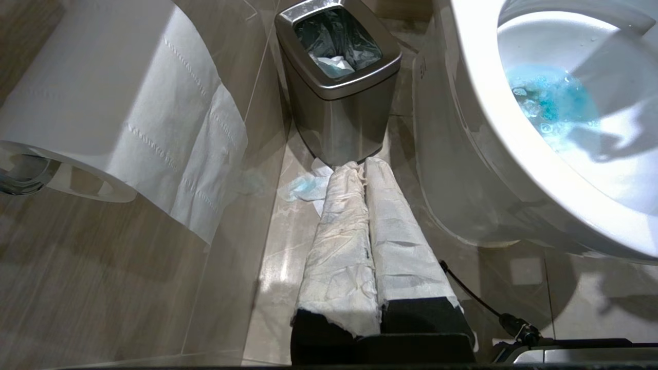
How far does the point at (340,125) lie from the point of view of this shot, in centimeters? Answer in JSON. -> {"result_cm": 64.4}
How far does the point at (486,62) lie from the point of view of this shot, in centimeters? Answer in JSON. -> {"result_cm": 40.6}
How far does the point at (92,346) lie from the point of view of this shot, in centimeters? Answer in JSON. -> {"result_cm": 26.2}
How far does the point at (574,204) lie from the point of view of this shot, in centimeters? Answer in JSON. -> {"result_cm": 31.9}
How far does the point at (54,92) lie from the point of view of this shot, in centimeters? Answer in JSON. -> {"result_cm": 14.5}
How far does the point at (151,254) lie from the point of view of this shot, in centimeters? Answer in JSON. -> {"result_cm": 33.0}
